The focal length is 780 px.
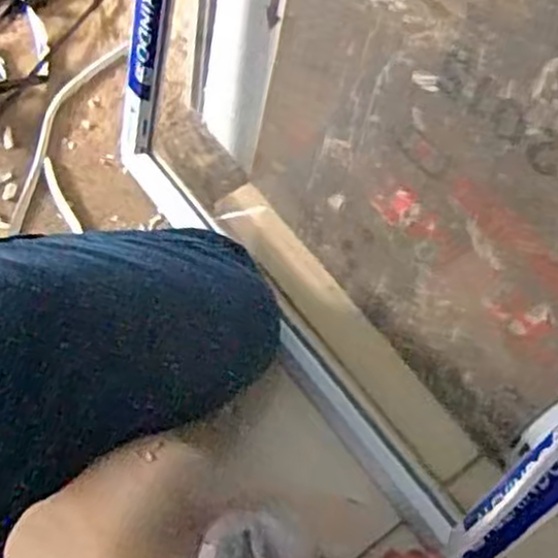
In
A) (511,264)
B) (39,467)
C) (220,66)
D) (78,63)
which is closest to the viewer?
(39,467)

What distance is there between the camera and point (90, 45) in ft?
3.44

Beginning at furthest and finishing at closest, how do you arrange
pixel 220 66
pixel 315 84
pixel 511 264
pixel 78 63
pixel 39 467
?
pixel 78 63 → pixel 220 66 → pixel 315 84 → pixel 511 264 → pixel 39 467

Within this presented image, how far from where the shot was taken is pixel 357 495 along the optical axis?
0.75 metres

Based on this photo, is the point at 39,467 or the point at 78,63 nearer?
the point at 39,467

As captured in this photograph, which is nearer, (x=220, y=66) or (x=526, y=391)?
(x=526, y=391)

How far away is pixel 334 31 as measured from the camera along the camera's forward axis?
0.68 meters

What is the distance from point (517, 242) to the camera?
0.62 metres

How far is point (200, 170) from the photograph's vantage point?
98.2 centimetres

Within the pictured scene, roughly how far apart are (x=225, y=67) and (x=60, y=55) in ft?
0.92

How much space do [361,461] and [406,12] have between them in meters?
0.41

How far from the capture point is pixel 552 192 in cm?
56.9

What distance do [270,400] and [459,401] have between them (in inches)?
7.19

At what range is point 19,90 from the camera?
998 millimetres

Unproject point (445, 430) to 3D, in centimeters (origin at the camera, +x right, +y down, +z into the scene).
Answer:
(16.1, 14.5, 78.3)

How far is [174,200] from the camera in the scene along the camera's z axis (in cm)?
92.2

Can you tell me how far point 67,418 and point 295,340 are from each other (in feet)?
0.90

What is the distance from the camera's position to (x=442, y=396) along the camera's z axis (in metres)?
0.79

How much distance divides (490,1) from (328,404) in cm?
41.3

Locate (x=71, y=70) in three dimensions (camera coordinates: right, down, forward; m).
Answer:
(-0.287, -0.288, 1.040)

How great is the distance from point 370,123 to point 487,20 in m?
0.17

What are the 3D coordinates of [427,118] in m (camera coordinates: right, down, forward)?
(0.123, -0.134, 0.639)

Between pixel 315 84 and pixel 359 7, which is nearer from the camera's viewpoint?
pixel 359 7
